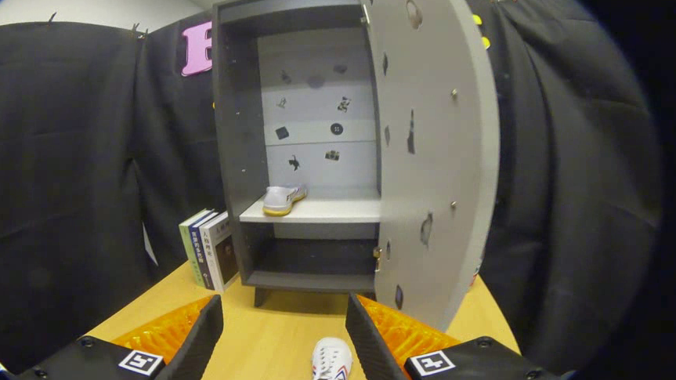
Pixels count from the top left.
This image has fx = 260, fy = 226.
How far does the yellow sole lie from the point of view of this shot, in m? Number only. If it isn't there, say 'null'.
0.558
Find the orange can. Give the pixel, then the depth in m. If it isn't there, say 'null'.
null
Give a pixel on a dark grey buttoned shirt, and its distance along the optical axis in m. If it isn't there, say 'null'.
null
Depth-wise, how much farther is point (205, 184) than point (350, 365), in m? Number only.
0.475
Any idea how far point (106, 81) is from point (283, 219), in m? Number only.
0.991
